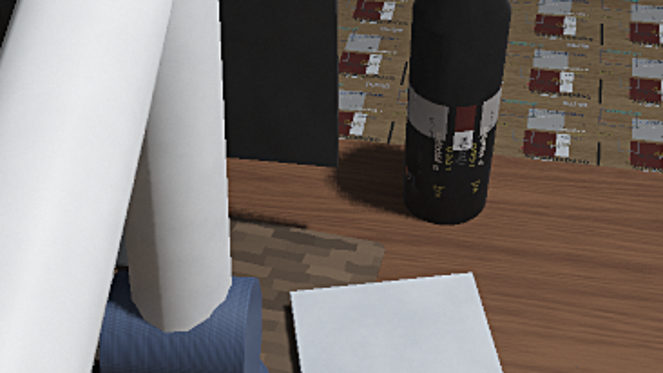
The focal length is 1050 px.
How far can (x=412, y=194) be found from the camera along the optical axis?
1089 millimetres

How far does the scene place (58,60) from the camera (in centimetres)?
49.4

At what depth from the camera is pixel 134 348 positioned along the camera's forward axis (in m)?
0.79

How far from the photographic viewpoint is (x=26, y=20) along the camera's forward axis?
0.52 metres

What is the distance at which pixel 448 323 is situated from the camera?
0.97 m

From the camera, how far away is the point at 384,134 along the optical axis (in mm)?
2186

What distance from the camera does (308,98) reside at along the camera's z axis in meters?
0.97

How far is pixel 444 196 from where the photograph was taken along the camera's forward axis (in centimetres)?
106.5

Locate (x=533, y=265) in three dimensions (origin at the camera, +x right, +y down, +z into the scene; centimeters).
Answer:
(19.9, 7.8, 105.2)

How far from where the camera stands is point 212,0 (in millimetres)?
704
